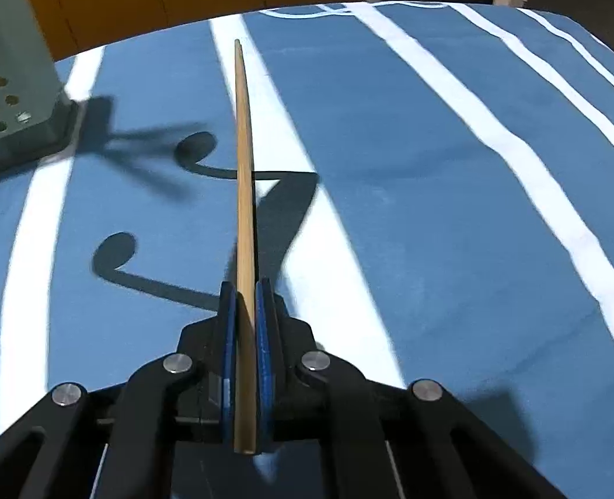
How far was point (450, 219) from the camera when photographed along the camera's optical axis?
0.506ft

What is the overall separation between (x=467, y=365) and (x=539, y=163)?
0.13 m

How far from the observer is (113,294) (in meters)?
0.13

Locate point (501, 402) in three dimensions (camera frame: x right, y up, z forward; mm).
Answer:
(73, -58, 111)

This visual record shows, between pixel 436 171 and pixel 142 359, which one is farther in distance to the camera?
pixel 436 171

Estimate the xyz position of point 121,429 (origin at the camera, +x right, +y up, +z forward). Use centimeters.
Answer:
(-3.1, -3.4, 5.3)

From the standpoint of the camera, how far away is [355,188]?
164 millimetres

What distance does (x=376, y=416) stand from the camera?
0.208 feet

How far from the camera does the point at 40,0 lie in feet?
2.54

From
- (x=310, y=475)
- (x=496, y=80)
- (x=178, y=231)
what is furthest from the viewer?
(x=496, y=80)

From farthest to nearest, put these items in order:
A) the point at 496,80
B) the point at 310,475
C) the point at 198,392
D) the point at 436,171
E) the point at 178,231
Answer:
the point at 496,80 → the point at 436,171 → the point at 178,231 → the point at 310,475 → the point at 198,392

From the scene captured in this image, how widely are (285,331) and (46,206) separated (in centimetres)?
15.3

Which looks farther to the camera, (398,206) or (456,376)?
(398,206)

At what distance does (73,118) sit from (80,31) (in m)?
1.23

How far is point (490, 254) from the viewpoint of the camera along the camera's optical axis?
0.14 metres

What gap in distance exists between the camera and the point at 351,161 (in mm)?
173

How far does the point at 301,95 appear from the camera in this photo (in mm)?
204

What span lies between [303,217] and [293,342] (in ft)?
0.25

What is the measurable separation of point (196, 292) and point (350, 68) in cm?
18.0

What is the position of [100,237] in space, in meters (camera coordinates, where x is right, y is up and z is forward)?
(-0.095, 0.004, 0.147)

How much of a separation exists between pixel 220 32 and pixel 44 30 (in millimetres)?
1236

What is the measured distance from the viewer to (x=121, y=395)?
0.06 meters

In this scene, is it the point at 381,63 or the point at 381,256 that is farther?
the point at 381,63
